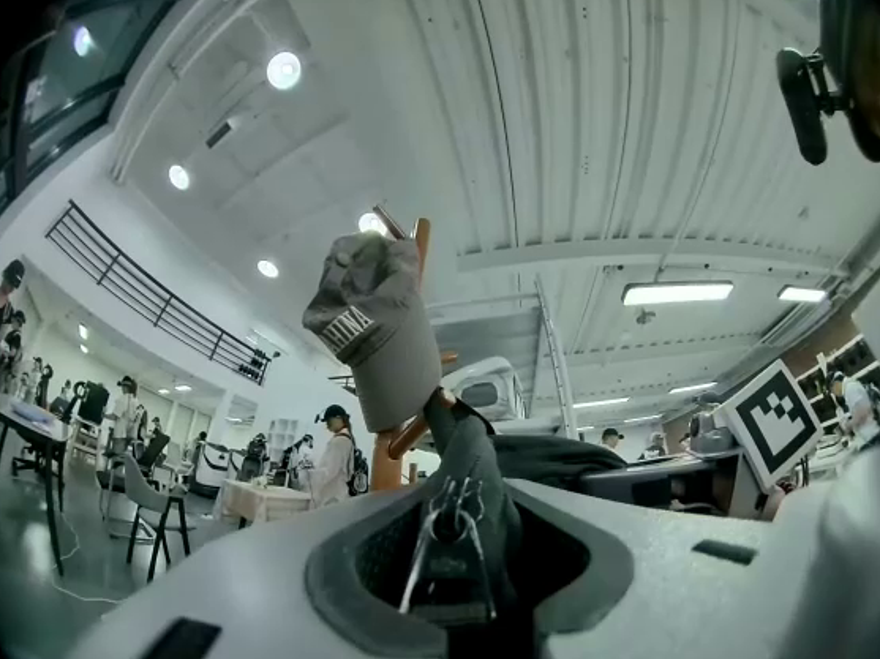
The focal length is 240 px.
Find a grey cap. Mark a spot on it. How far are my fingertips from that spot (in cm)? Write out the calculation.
Where the fingertips would meet: at (477, 473), depth ≈ 11.0 cm
Grey cap: at (375, 337), depth ≈ 21.5 cm
Ahead = object depth - fingertip depth = 21.5 - 11.0 = 10.5 cm
Right of the fingertips ≈ -8.8 cm
Down from the fingertips ≈ -7.9 cm
Total distance = √(ahead² + right² + down²) = √(10.5² + (-8.8)² + (-7.9)²) = 15.8 cm
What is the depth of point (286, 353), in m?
4.875
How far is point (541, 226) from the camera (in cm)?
157.9
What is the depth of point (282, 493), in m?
1.451
